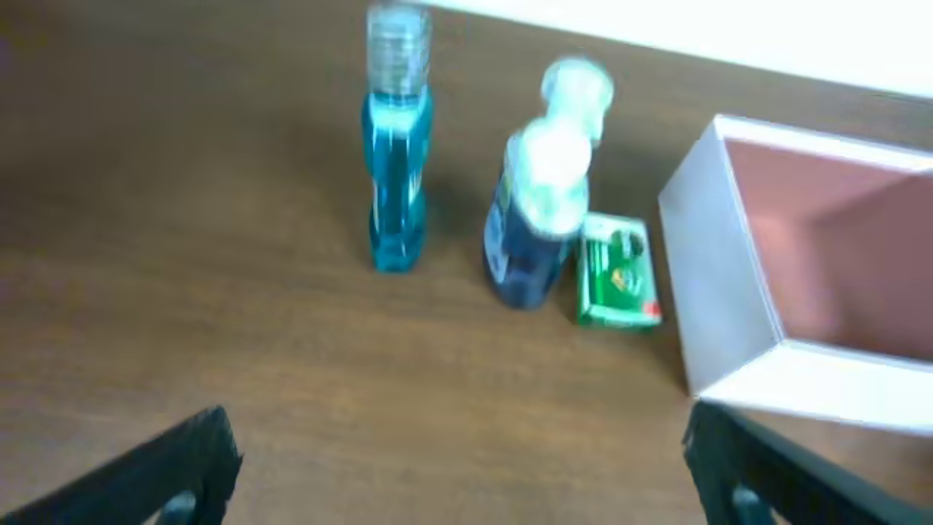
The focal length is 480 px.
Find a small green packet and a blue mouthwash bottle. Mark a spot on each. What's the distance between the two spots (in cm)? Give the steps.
Small green packet: pixel (615, 270), depth ≈ 34.4 cm
Blue mouthwash bottle: pixel (397, 146), depth ≈ 25.4 cm
Difference in the image plane ≈ 16.0 cm
Depth difference = 34.4 − 25.4 = 9.0 cm
Straight-line distance = √(difference in the image plane² + depth difference²) = √(16.0² + 9.0²) = 18.4 cm
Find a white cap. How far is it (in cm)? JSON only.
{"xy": [580, 89], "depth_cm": 24.5}
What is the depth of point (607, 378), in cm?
32.5
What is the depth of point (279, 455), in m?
0.270
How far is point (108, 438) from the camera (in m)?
0.264
